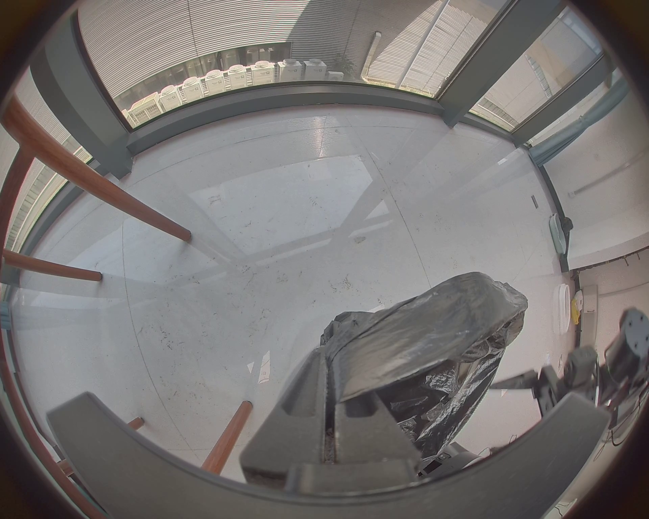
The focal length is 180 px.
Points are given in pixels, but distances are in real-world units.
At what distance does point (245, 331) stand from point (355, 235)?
0.344 metres

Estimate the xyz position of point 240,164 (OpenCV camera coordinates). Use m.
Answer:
(-0.227, -0.266, 0.429)

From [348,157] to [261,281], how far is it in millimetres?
438

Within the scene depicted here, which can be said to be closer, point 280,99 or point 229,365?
point 229,365

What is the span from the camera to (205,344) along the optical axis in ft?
1.055

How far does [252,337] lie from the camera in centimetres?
34.8

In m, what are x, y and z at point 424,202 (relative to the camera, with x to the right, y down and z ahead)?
(0.329, -0.184, 0.509)

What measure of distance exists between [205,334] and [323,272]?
12.01 inches

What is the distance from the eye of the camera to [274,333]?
1.180ft

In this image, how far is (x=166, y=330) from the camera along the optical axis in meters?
0.306

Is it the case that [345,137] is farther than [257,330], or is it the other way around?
[345,137]

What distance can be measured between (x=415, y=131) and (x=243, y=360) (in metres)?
0.975

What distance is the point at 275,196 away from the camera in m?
0.431

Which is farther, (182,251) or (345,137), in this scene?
(345,137)

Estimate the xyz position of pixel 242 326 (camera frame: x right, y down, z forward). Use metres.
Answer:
(-0.173, 0.146, 0.348)

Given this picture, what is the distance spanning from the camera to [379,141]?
0.528 m

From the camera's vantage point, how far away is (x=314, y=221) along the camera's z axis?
1.421 ft

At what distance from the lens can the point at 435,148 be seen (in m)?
0.582

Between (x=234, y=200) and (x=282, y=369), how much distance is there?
0.417m

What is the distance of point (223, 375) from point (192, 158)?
58.9 centimetres

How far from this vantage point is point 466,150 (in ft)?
2.084
